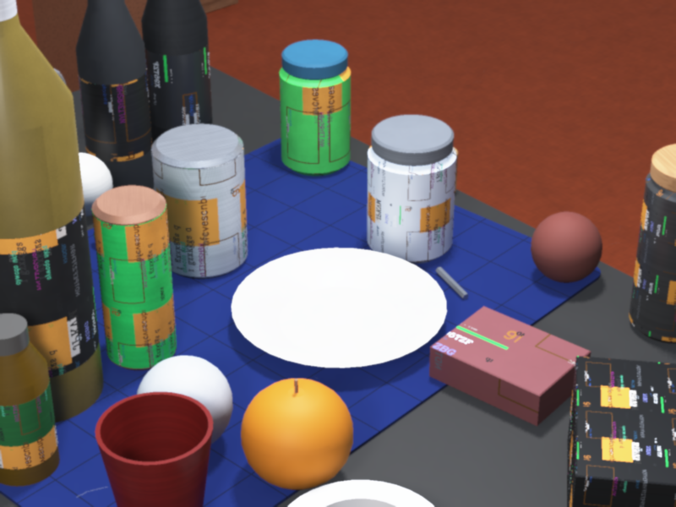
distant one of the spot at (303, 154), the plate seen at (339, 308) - the spot at (303, 154)
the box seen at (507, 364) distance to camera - 104.5 cm
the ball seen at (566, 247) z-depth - 115.3 cm
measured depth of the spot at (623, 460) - 88.7 cm
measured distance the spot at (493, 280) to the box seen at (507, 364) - 16.0 cm
